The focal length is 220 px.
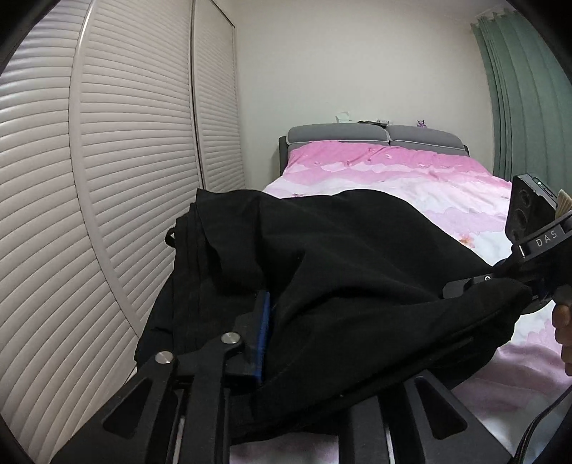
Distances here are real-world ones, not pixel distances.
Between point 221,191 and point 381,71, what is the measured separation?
1.983 m

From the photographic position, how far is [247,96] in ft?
6.113

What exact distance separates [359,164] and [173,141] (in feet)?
3.383

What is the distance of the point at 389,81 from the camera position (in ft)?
5.164

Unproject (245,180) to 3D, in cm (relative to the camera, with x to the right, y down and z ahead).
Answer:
(-38.8, -65.5, 221.8)

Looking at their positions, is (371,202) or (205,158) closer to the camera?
(371,202)

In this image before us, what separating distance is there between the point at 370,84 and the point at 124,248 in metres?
2.370

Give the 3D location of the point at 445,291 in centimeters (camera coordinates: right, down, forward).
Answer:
(10.0, 3.0, 10.6)

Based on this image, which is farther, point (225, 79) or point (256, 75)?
point (256, 75)

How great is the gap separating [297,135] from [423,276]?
188.1 cm

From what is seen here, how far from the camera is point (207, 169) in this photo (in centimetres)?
137.2

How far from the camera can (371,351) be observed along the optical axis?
2.59 inches

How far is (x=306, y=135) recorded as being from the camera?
5.677 ft

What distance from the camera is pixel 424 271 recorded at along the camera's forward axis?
134mm

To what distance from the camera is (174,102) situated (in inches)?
36.85

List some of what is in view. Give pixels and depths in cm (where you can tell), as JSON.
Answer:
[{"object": "soft black cloth pants", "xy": [321, 257]}, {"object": "grey padded headboard", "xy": [375, 134], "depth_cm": 163.7}, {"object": "pink flowery bed", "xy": [410, 178]}]

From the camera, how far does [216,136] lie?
1.463 metres

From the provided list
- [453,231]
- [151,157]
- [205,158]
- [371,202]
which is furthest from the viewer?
[205,158]
